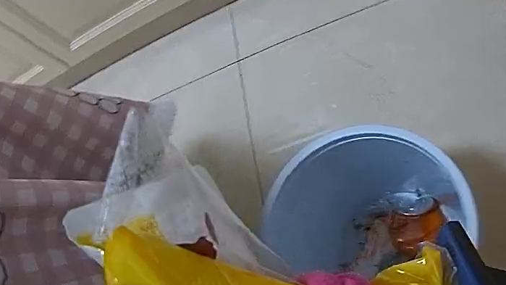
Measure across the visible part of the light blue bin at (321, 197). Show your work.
True size ≈ 22.8 cm
Edge pixels: (263, 214), (462, 176)
Apparent size = √((462 − 263)² + (214 − 176)²) = 203 px
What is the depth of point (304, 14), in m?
0.927
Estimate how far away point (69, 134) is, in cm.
35.4
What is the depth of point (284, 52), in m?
0.912
